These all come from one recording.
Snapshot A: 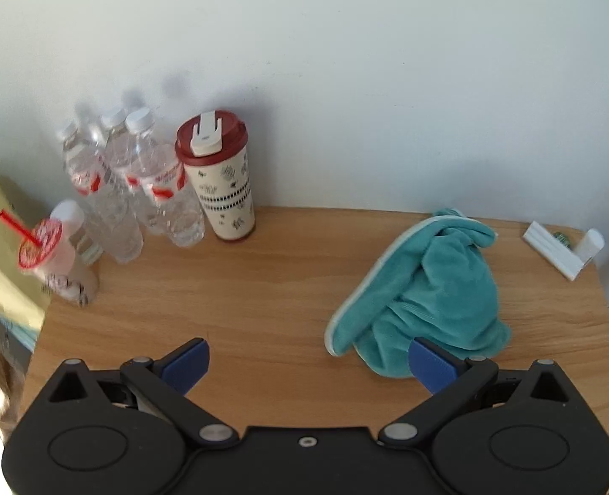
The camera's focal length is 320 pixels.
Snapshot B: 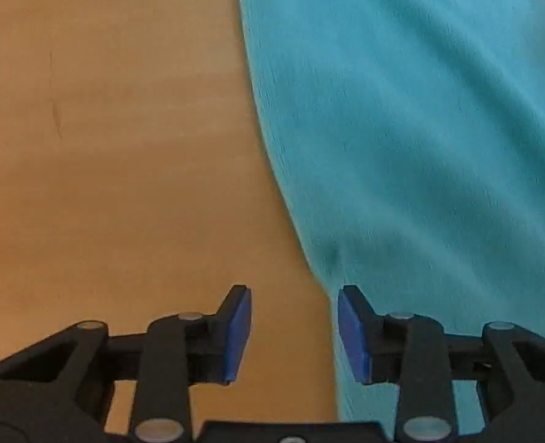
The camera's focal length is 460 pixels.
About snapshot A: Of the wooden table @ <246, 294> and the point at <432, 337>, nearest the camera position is the point at <432, 337>.
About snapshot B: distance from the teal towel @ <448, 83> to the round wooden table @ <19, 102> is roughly 22.0 cm
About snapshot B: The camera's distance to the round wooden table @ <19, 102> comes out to 19.7 cm.
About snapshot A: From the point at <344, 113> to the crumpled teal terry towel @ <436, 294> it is 23.9 cm.
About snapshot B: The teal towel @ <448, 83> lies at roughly 21.7 cm from the camera.
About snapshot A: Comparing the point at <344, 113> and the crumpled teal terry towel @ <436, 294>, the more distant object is the point at <344, 113>.
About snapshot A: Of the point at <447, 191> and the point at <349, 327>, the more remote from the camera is the point at <447, 191>.
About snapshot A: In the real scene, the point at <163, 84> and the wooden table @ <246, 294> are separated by 29.9 cm, point to point.
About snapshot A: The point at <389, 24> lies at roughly 26.1 cm from the camera.
